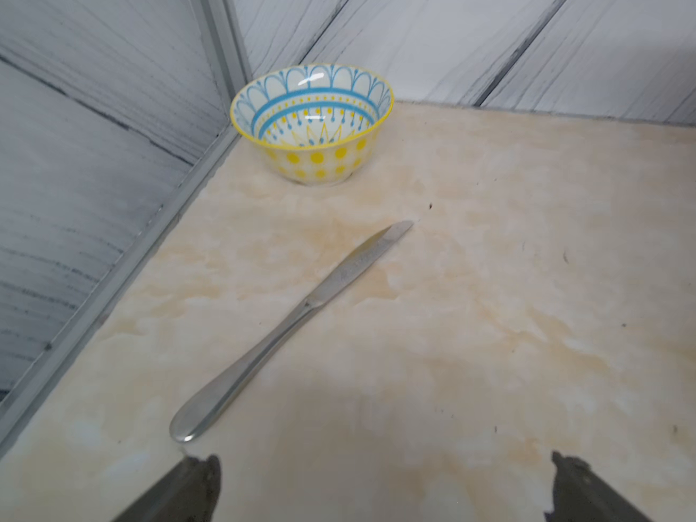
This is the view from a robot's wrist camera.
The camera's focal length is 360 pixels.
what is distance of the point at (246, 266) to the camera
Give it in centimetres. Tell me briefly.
The point at (246, 266) is at a depth of 23.7 centimetres.
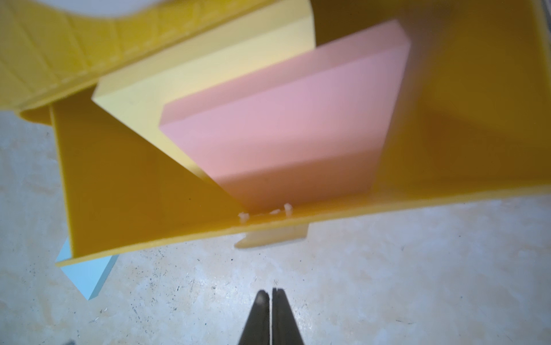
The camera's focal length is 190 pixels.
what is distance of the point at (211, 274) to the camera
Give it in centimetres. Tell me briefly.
The point at (211, 274) is at a depth of 22.5 centimetres.
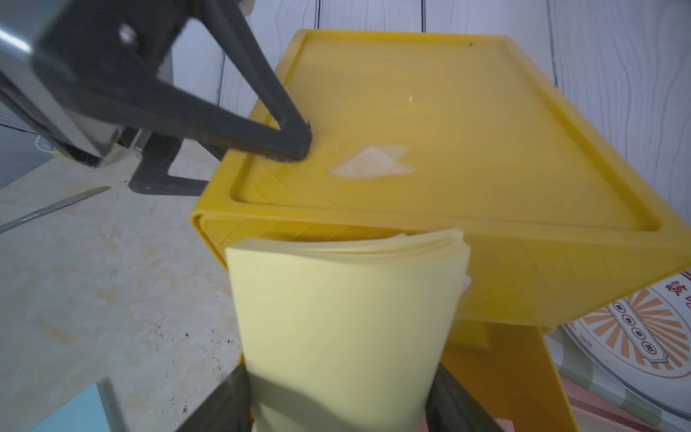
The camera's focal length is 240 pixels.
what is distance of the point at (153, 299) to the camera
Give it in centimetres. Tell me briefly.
The point at (153, 299) is at a depth of 29.9 centimetres.
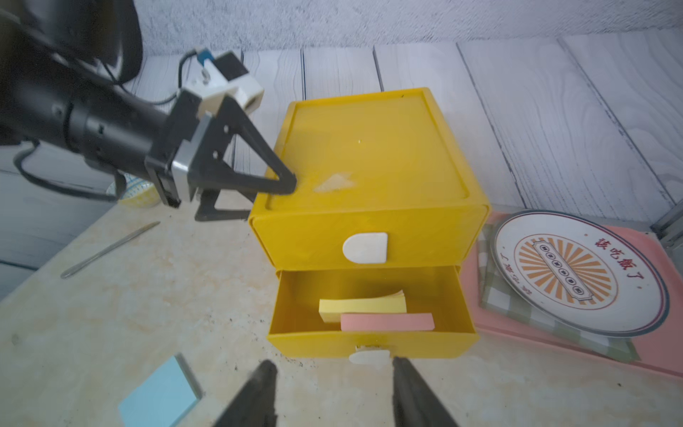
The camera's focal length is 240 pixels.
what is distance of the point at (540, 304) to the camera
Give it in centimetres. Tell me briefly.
The point at (540, 304) is at a depth of 30.6 centimetres.
